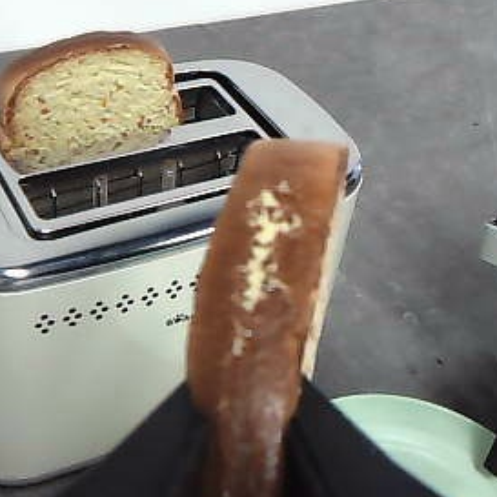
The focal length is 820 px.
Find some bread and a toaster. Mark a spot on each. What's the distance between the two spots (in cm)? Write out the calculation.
Bread: at (82, 97), depth ≈ 45.0 cm
Toaster: at (51, 279), depth ≈ 37.8 cm
Difference across the image ≈ 9.4 cm
Depth difference = 45.0 - 37.8 = 7.2 cm
Straight-line distance = sqrt(difference across the image^2 + depth difference^2) = sqrt(9.4^2 + 7.2^2) = 11.8 cm
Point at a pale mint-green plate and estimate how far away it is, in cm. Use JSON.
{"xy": [436, 443], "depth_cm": 52.8}
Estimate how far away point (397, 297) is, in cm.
65.6
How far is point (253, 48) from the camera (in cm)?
94.4
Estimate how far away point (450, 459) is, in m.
0.522
